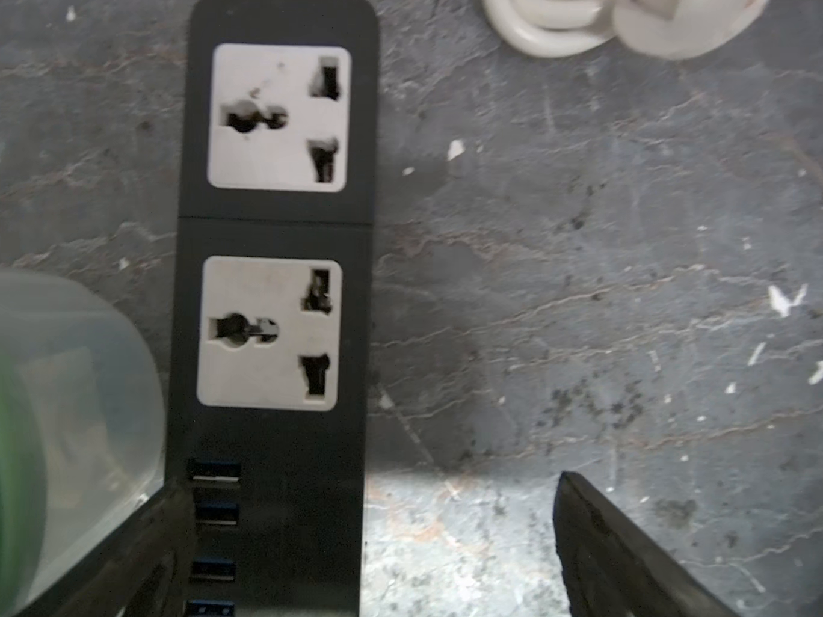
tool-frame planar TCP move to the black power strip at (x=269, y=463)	Left 2.5cm; up 0.7cm.
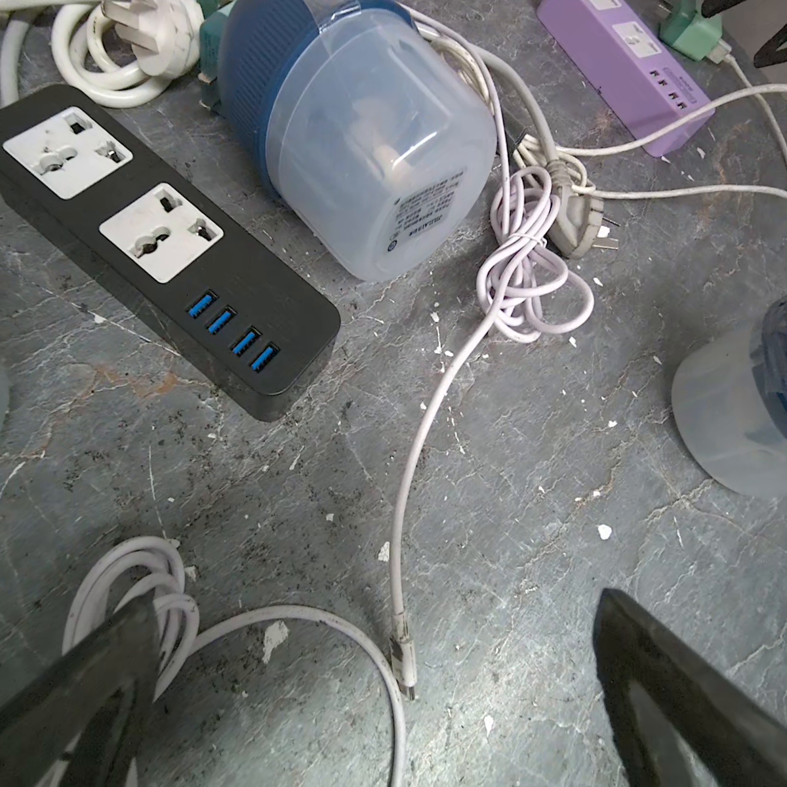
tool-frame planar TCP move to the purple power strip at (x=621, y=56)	Right 18.4cm; up 14.0cm.
